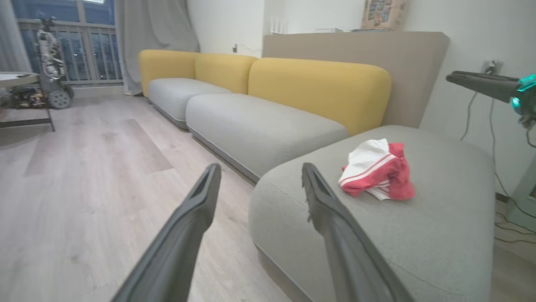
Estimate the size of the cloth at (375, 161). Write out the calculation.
Real span: about 14.3 cm
Endpoints: (375, 140), (377, 197)
Span in the image = sqrt((377 - 375)^2 + (197 - 140)^2) = 57 px
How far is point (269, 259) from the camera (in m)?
0.603
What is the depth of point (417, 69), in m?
1.144
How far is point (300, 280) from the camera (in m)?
0.512
